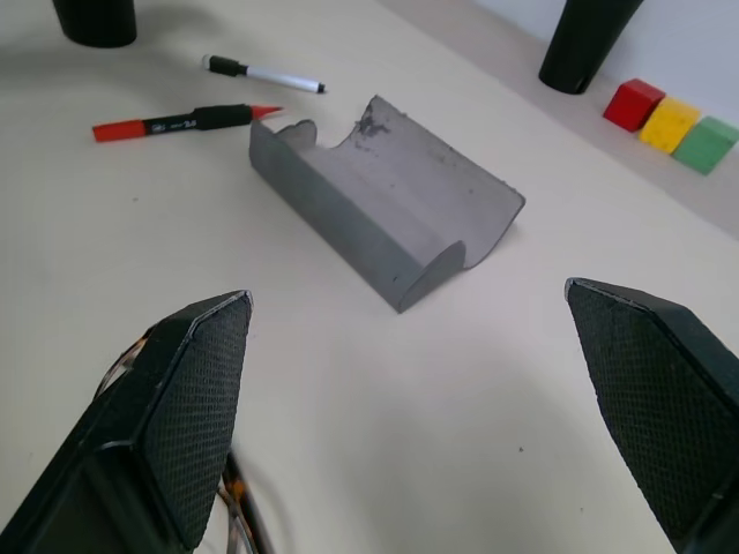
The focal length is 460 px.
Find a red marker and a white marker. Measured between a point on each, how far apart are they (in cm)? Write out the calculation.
Red marker: at (206, 118), depth ~ 33.0 cm
White marker: at (216, 64), depth ~ 39.1 cm
Offset in the image plane ~ 6.9 cm
Depth offset = 39.1 - 33.0 = 6.1 cm
Straight-line distance = sqrt(offset in the image plane**2 + depth offset**2) = sqrt(6.9**2 + 6.1**2) = 9.2 cm
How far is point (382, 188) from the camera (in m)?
0.326
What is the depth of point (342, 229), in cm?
26.5
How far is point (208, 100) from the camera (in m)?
0.363
